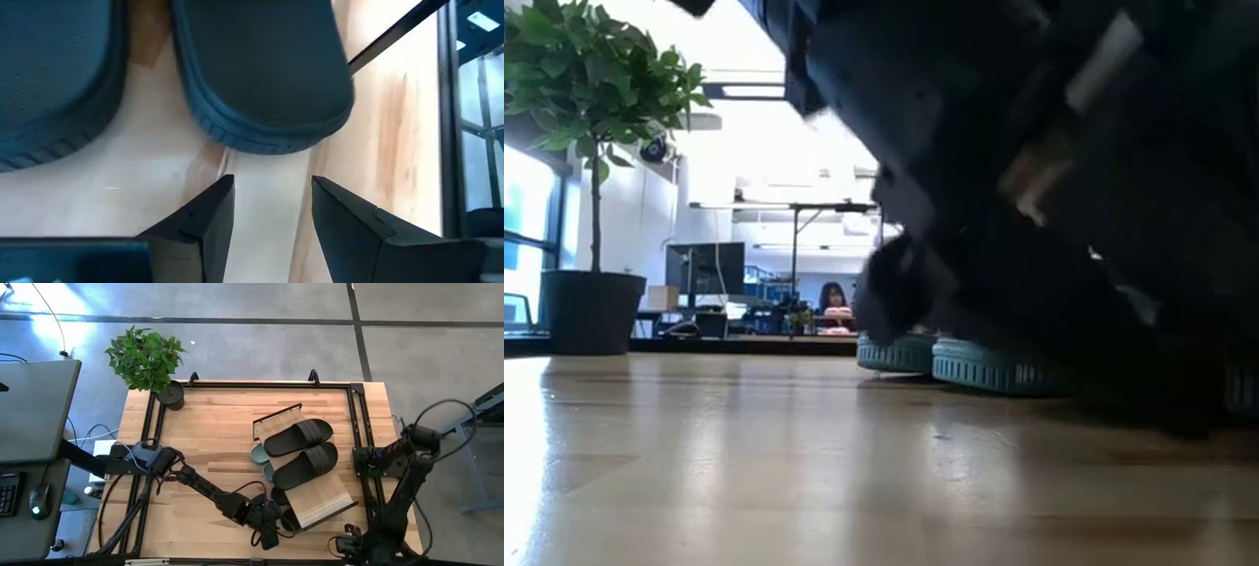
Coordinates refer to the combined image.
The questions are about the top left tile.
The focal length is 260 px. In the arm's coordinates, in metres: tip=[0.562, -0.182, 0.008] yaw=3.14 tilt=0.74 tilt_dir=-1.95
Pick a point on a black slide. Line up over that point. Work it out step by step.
Black slide: pixel (260, 71)
Where the gripper would land: (264, 193)
Offset right in the image ~ -0.014 m
Offset up in the image ~ 0.044 m
Image right, in the arm's axes = (cos(yaw), sin(yaw)) = (cos(3.14), sin(3.14)) = (-1.000, 0.002)
Image up, in the arm's axes = (-sin(yaw), cos(yaw)) = (-0.002, -1.000)
Move = offset right * image right + offset up * image up = -0.014 * (-1.000, 0.002) + 0.044 * (-0.002, -1.000) = (0.014, -0.044) m
Target = tip + move = (0.562, -0.182) + (0.014, -0.044) = (0.576, -0.226) m
Distance to move = sqrt(0.014**2 + (-0.044)**2) = 0.046 m
Lined up already (within 0.02 m)? 0.046 >= 0.02, so no
